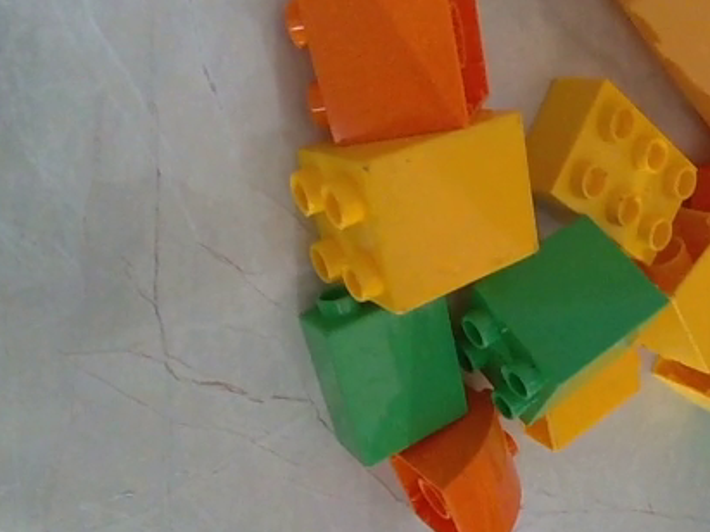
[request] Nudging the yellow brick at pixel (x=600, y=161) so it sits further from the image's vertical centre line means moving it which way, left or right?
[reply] right
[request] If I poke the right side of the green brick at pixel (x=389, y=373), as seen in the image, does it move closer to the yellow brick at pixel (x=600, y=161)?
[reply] no
